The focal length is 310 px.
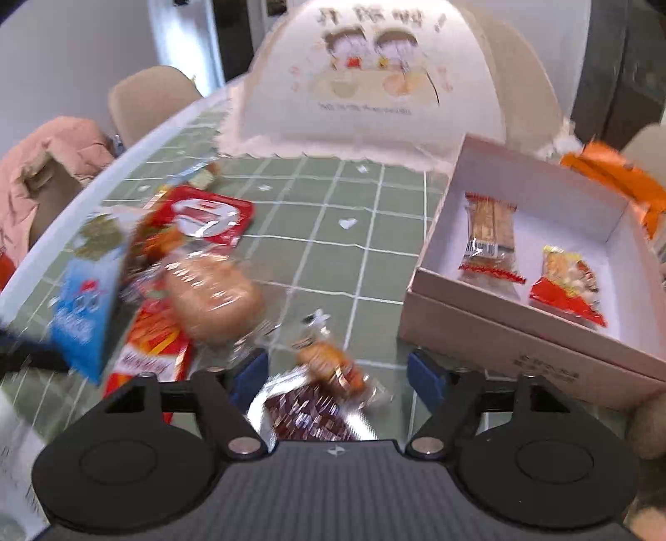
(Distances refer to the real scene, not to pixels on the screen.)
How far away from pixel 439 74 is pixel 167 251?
365 millimetres

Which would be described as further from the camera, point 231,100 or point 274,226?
point 231,100

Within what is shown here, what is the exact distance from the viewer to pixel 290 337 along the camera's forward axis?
0.682ft

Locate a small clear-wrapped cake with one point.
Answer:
(333, 366)

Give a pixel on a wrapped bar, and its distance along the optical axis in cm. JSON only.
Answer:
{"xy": [491, 233], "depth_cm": 23.8}

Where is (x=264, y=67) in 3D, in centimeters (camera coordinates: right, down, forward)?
(-10.3, -30.3, 35.5)

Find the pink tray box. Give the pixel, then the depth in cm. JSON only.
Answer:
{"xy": [491, 345], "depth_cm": 16.6}

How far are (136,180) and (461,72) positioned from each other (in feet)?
1.552

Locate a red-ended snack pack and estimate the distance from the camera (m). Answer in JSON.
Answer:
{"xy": [567, 283], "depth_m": 0.205}

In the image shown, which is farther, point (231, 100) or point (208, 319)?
point (231, 100)

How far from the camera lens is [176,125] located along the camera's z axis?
515 millimetres

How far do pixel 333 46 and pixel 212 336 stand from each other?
385mm

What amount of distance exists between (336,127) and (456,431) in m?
0.379

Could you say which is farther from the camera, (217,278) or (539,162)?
(539,162)

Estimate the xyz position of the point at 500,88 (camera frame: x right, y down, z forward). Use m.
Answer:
(0.207, -0.243, 0.296)

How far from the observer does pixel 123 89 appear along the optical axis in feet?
2.327

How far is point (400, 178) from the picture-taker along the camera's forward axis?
12.82 inches

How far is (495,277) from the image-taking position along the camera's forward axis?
221 mm

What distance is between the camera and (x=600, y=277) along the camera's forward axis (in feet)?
0.737

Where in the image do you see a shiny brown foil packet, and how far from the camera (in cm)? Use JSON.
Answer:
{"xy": [310, 411], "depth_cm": 14.5}

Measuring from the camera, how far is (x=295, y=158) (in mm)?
363

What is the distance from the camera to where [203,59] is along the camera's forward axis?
2263 millimetres
